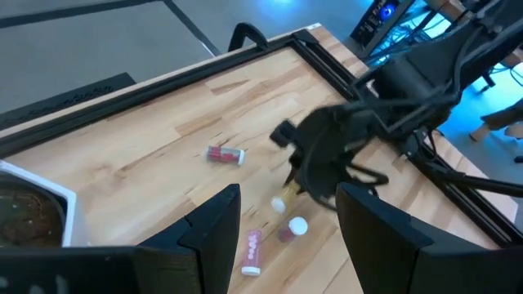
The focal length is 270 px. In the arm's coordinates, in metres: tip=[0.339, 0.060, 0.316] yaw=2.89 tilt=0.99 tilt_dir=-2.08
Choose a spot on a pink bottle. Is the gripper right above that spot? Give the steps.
Pink bottle: at (251, 269)
Going straight down, the gripper lands at: (187, 286)
Error right in the picture: about 0.081 m
Error up in the picture: about 0.022 m
Picture right, in the arm's axes = (cos(yaw), sin(yaw)) = (cos(2.89), sin(2.89)) = (-0.969, 0.249)
Picture up, in the arm's axes = (-sin(yaw), cos(yaw)) = (-0.249, -0.969)
Move = error right * picture right + error up * picture up = 0.081 * (-0.969, 0.249) + 0.022 * (-0.249, -0.969) = (-0.084, -0.001) m
Target = tip + move = (0.339, 0.060) + (-0.084, -0.001) = (0.255, 0.059) m
Distance to move = sqrt((-0.084)^2 + (-0.001)^2) = 0.084 m
Lined up (within 0.02 m)? 0.084 >= 0.02, so no
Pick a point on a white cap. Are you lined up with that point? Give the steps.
White cap: at (298, 225)
Going straight down, the gripper lands at: (187, 286)
Error right in the picture: about 0.141 m
Error up in the picture: about 0.080 m
Picture right, in the arm's axes = (cos(yaw), sin(yaw)) = (cos(2.89), sin(2.89)) = (-0.969, 0.249)
Picture up, in the arm's axes = (-sin(yaw), cos(yaw)) = (-0.249, -0.969)
Move = error right * picture right + error up * picture up = 0.141 * (-0.969, 0.249) + 0.080 * (-0.249, -0.969) = (-0.157, -0.042) m
Target = tip + move = (0.339, 0.060) + (-0.157, -0.042) = (0.182, 0.018) m
Distance to move = sqrt((-0.157)^2 + (-0.042)^2) = 0.163 m
Lined up (within 0.02 m)? 0.163 >= 0.02, so no
